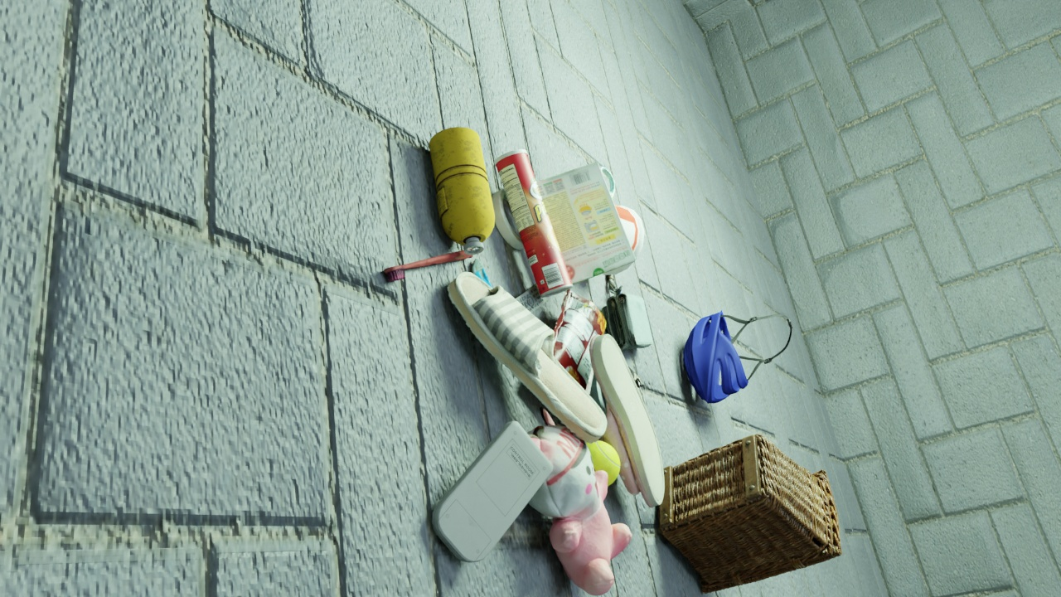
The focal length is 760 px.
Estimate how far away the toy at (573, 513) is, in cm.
93.4
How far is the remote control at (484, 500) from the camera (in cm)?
81.1
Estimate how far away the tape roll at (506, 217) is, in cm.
115.2
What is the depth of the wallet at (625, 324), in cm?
136.7
